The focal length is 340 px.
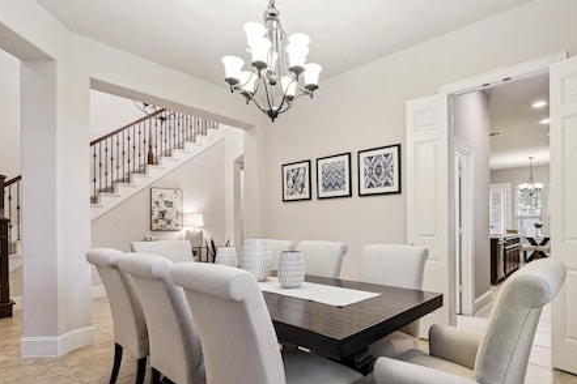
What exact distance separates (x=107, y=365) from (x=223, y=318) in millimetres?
2136

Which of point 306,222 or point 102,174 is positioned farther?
point 102,174

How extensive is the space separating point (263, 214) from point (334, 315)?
10.7ft

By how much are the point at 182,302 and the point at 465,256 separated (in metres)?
3.53

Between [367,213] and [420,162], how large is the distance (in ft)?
2.64

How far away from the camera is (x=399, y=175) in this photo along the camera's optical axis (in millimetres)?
3348

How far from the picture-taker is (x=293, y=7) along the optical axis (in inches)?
109

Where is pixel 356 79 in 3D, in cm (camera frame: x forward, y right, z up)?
(381, 77, 124)

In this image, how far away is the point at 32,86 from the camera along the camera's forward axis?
3050mm

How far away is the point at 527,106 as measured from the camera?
468 cm

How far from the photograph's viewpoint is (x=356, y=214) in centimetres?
371

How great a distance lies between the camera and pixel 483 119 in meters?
4.54

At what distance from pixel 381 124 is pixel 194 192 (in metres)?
4.17

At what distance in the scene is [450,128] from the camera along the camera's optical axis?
3.03 m

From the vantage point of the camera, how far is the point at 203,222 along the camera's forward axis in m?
6.53

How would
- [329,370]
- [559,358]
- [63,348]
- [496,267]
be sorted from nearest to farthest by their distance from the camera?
1. [329,370]
2. [559,358]
3. [63,348]
4. [496,267]

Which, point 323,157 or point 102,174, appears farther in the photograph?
point 102,174

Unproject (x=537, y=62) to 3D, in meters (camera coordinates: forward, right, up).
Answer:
(2.57, 1.93, 1.00)

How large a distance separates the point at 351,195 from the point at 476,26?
1.92m

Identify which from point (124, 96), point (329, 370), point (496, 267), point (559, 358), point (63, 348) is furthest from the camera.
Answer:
point (496, 267)

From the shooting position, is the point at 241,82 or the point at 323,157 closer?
the point at 241,82

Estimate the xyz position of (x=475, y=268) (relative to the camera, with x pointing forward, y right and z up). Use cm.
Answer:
(397, 233, -96)

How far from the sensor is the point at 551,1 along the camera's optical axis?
2.55 m
